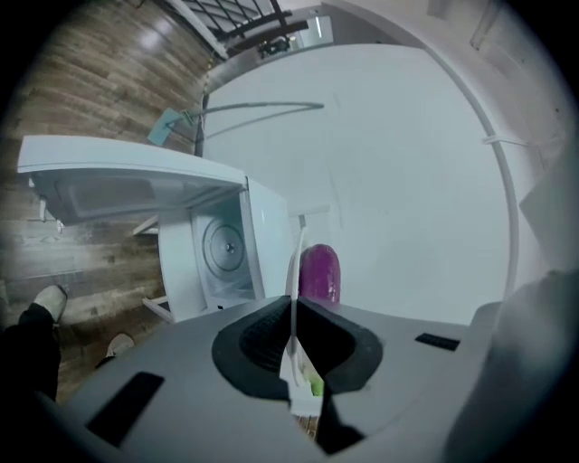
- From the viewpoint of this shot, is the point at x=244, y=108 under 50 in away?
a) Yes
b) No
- a
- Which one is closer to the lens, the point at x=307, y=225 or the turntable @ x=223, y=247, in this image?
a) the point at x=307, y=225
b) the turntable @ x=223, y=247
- b
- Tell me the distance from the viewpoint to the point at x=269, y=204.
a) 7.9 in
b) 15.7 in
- b
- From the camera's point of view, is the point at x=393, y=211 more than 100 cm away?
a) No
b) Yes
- a
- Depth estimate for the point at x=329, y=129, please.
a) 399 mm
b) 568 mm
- b
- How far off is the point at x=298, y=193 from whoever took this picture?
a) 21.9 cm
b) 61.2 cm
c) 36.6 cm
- b
